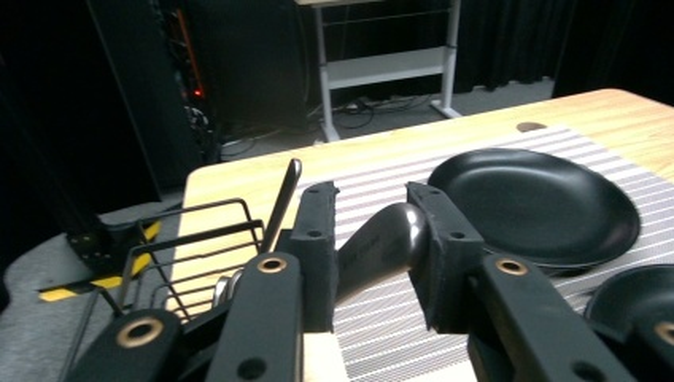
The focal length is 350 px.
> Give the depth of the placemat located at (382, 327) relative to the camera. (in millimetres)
297mm
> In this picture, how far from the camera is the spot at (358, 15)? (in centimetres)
186.8cm
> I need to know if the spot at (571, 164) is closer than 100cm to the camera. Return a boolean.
true
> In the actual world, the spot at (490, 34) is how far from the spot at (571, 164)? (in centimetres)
210.3cm
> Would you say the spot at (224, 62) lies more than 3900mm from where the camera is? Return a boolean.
false
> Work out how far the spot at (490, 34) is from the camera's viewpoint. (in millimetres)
2166mm
